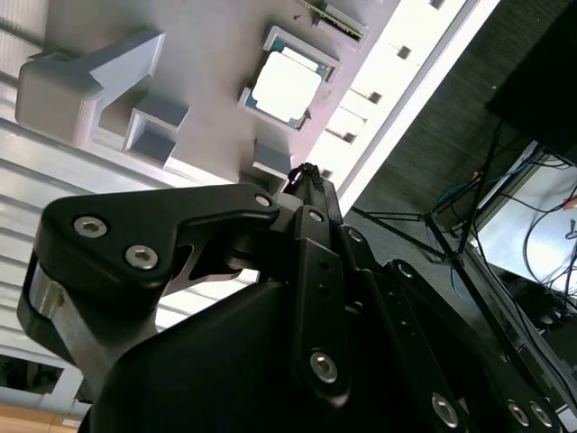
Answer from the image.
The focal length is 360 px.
Operator: Please report the distance between the lens and the point at 266,275.
Robot: Approx. 0.115 m
Operator: Please report the distance between the lens and the point at 263,301.
Robot: Approx. 0.084 m
Operator: Please report the distance between the lens and the point at 22,16.
Robot: Approx. 0.253 m
Operator: Please report the distance between the lens and the point at 160,145.
Robot: Approx. 0.290 m
Operator: Please report the distance between the lens and the point at 179,163.
Robot: Approx. 0.323 m
Operator: Please report the distance between the lens and the point at 476,72.
Robot: Approx. 1.095 m
Operator: For this image, determine the depth of the point at 68,388.
Robot: Approx. 0.850 m
